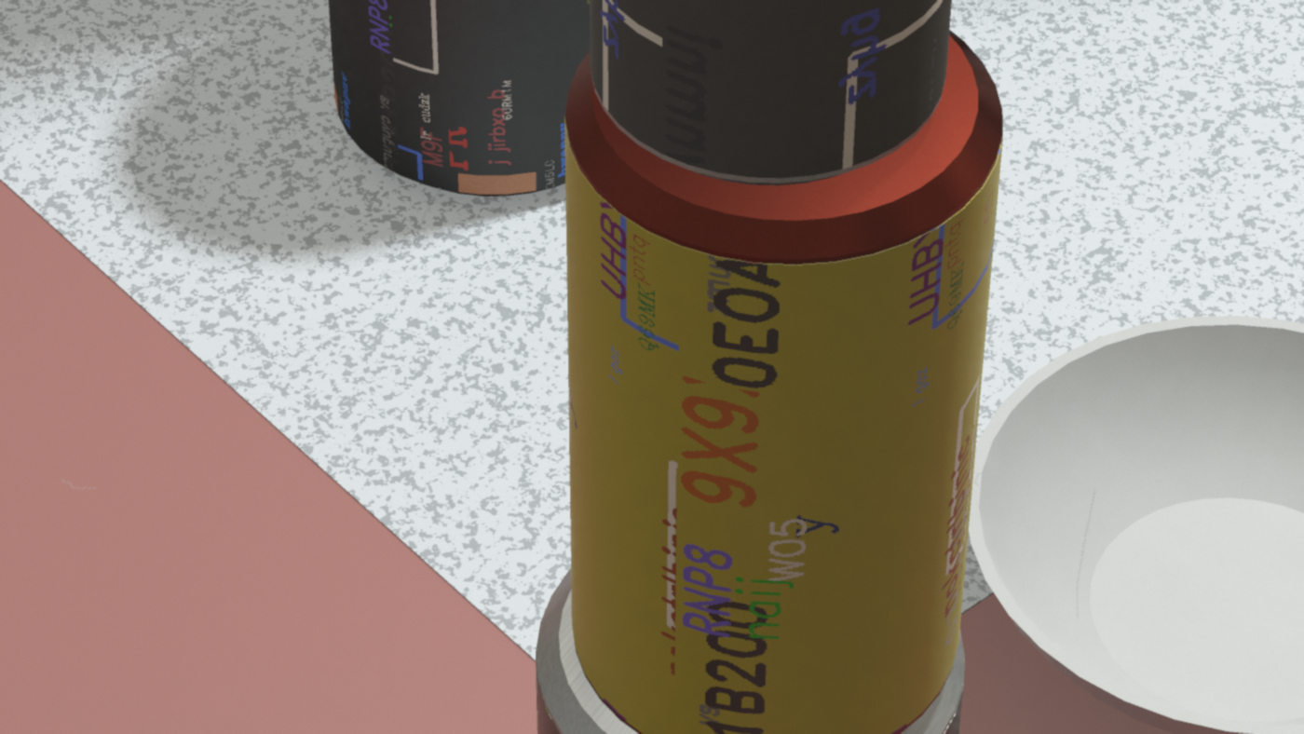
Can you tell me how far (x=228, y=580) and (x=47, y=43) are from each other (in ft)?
0.657

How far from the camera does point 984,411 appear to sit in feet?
3.000

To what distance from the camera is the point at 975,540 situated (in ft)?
2.748

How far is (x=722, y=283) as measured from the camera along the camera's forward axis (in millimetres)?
567

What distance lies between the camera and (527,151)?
952 mm

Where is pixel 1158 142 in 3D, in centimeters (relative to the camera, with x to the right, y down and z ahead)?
(12.8, -5.7, 98.5)

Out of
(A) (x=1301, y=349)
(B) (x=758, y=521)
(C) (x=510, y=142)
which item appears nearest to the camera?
(B) (x=758, y=521)

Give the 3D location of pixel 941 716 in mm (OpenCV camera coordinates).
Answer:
(49, 59, 658)

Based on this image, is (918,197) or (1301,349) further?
(1301,349)

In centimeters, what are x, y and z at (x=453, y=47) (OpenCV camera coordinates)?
(-4.8, -7.7, 92.9)

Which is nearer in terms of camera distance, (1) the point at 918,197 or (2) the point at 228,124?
(1) the point at 918,197

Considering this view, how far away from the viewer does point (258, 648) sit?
2.821ft

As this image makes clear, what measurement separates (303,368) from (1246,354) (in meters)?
0.222

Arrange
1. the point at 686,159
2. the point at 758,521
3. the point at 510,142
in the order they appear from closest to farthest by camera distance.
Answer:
the point at 686,159
the point at 758,521
the point at 510,142

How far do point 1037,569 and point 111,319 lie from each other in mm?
236

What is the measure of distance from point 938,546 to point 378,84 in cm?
36.0

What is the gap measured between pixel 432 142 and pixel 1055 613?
20.5 cm

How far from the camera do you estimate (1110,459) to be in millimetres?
885

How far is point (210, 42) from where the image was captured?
3.321ft

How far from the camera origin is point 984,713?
84.7 cm

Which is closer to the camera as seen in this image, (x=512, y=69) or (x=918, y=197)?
(x=918, y=197)

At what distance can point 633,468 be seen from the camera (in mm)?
604

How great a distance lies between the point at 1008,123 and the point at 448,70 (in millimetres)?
151
